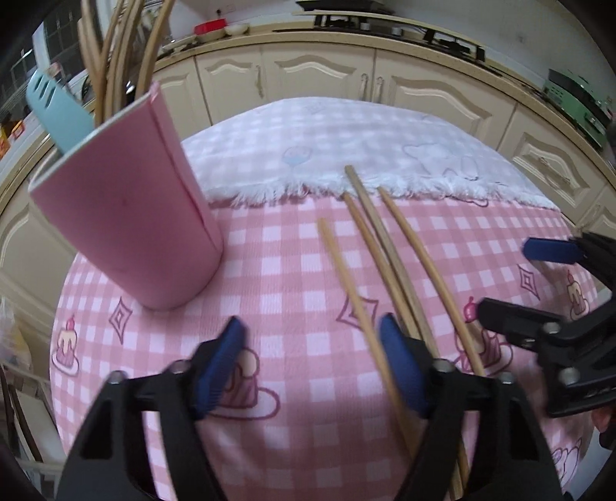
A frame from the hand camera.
[request] Looking at this photo, is the spot at (459, 237) or the pink holder at (127, 216) farther from where the picture was taken? Use a full sentence.
[reply] From the camera's viewpoint, the farther of the spot at (459, 237) and the pink holder at (127, 216) is the spot at (459, 237).
[request] Distance from camera: which is greater, the spot at (467, 241) or the spot at (205, 355)? Use a full sentence.
[reply] Checking the spot at (467, 241) against the spot at (205, 355), the farther from the camera turns out to be the spot at (467, 241).
[request] Compute the depth of the spot at (140, 91) in camera coordinates. [cm] Use a full sentence.
[reply] The spot at (140, 91) lies at roughly 7.0cm from the camera.
[request] Depth reading at the spot at (267, 61), in cm? Use a full sentence.
[reply] The depth at the spot at (267, 61) is 61.0cm.
[request] Work out how far the spot at (497, 184) is from the camera's viewpoint. [cm] Use a full sentence.
[reply] The camera's distance to the spot at (497, 184) comes out to 17.8cm.
[request] So how far away from us is the spot at (395, 269) in this picture, in cm? Use a full sentence.
[reply] In camera coordinates, the spot at (395, 269) has a depth of 13.4cm.
[request] How far is the spot at (267, 61) to the pink holder at (127, 216), in cm? Use a full sentence.
[reply] Between the spot at (267, 61) and the pink holder at (127, 216), the distance is 86.7cm.
